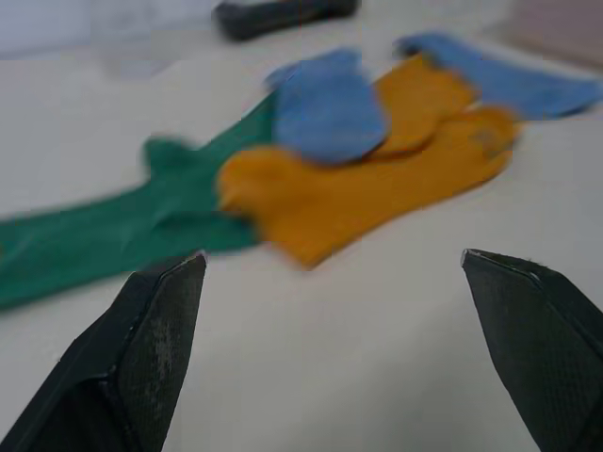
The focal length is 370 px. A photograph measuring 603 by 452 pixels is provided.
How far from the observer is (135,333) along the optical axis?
60mm

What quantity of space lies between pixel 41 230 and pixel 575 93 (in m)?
0.376

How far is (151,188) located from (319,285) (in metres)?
0.122

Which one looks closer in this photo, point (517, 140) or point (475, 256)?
point (475, 256)

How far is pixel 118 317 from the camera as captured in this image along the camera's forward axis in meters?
0.063

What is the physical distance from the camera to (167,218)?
198 mm

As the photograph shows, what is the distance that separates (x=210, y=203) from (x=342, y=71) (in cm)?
17.7

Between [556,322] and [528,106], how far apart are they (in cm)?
27.5

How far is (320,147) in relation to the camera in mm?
239

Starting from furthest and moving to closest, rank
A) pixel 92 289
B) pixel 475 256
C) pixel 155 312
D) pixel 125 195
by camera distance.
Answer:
1. pixel 125 195
2. pixel 92 289
3. pixel 475 256
4. pixel 155 312

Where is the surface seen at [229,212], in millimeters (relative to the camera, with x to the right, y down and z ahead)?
(-37, -6, 193)

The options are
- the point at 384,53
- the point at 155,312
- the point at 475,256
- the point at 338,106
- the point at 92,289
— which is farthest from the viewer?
the point at 384,53

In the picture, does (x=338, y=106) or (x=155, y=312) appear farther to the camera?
(x=338, y=106)

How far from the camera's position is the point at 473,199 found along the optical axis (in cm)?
20.6

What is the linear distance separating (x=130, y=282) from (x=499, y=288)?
0.078m

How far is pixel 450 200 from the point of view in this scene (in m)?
0.208

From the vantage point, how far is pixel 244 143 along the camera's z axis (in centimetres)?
25.0

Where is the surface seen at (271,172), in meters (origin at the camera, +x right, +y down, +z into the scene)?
(-0.016, -0.029, 0.211)

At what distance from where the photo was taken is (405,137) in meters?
0.241

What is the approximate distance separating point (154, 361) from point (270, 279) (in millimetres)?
108

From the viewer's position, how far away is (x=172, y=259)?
0.282 ft

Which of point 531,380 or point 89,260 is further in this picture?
point 89,260

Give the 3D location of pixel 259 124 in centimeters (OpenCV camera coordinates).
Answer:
(-3.0, -7.2, 26.9)
